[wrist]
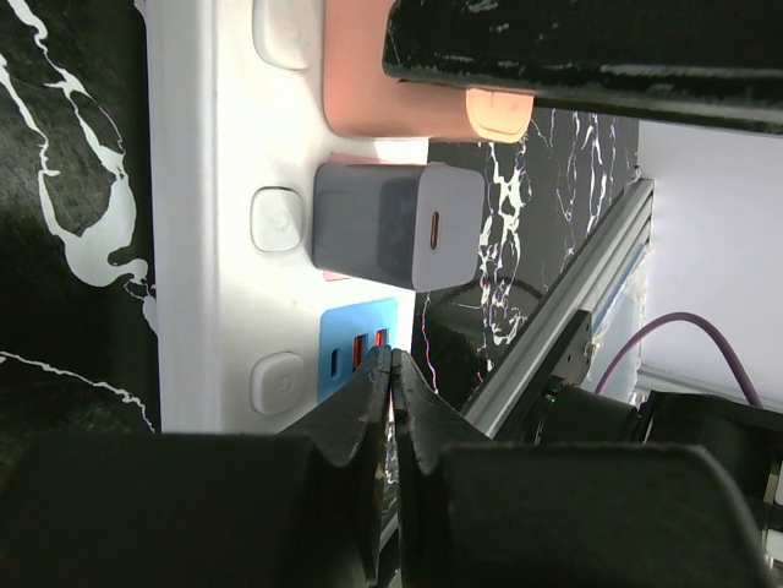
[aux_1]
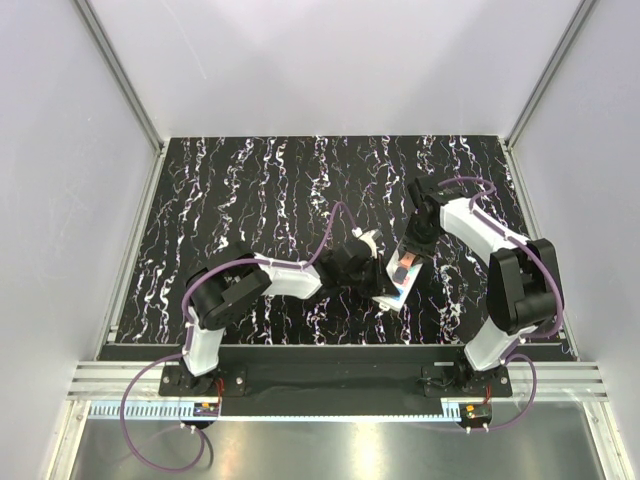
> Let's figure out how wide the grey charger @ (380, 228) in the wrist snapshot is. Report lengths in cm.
2.6 cm
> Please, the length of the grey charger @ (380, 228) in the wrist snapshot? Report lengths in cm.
4.2 cm
